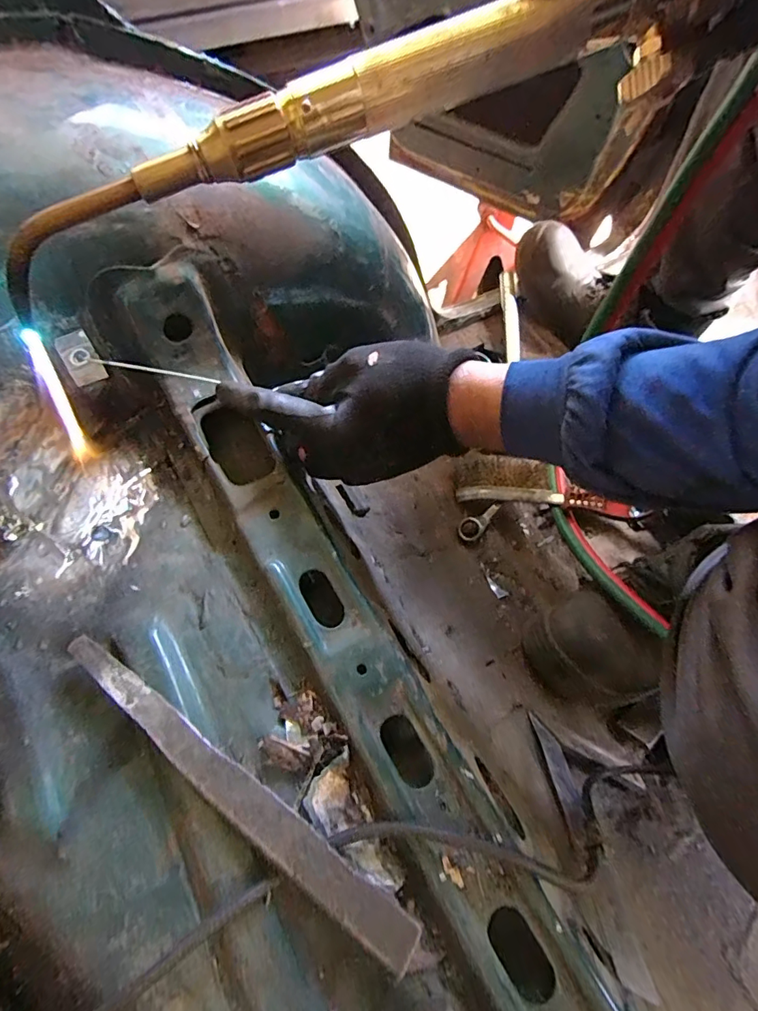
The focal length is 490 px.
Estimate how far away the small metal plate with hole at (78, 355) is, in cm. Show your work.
Edge pixels: (66, 334), (93, 384)
Physical size ≈ 3.6 cm
Apparent size = sqrt((93 - 66)^2 + (384 - 334)^2) = 57 px
Depth = focal length * physical size / apparent size = 490 * 3.6 / 57 = 30.9 cm
